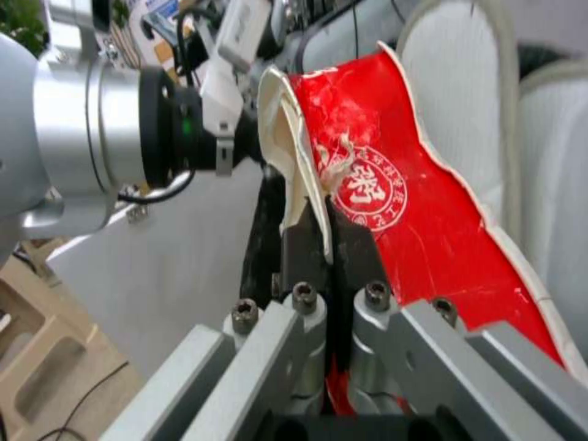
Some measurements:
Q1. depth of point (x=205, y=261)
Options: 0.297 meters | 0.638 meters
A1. 0.638 meters

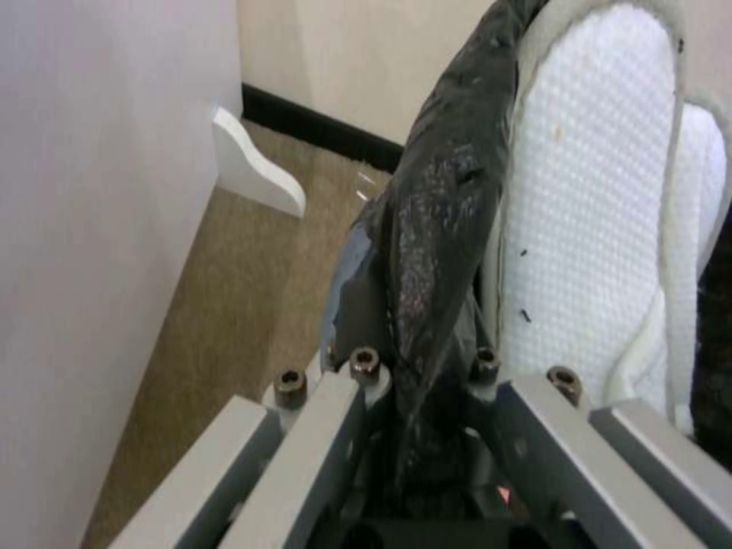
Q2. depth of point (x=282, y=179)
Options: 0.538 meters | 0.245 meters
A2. 0.538 meters

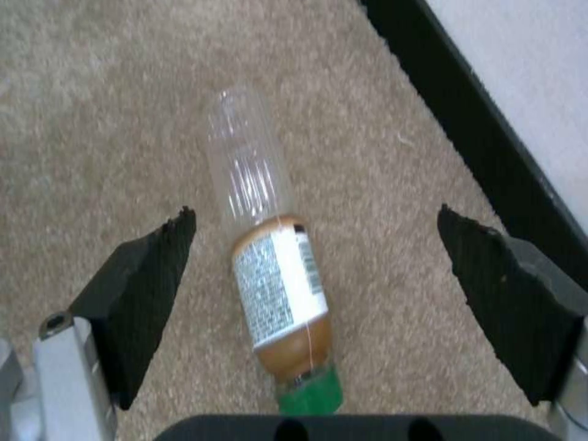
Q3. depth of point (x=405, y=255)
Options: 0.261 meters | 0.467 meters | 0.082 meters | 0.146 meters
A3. 0.261 meters

